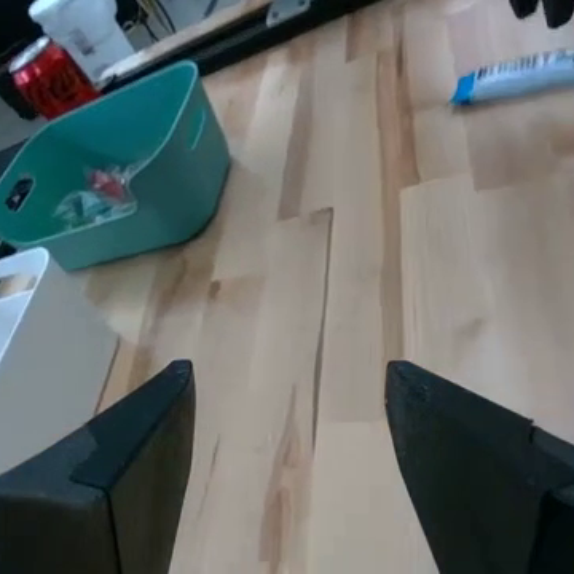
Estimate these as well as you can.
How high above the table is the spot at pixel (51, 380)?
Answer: 1.8 inches
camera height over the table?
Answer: 8.7 inches
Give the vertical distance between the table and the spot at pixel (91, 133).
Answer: 2.1 inches
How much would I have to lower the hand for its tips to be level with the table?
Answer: 5.3 inches
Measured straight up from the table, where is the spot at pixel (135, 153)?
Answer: 0.9 inches
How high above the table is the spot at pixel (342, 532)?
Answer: 0.0 inches
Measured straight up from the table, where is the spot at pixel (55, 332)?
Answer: 2.2 inches
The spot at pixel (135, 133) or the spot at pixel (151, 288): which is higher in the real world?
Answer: the spot at pixel (135, 133)
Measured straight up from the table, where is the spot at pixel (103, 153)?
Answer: 1.3 inches
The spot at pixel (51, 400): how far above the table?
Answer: 1.5 inches
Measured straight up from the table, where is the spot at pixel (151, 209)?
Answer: 1.8 inches
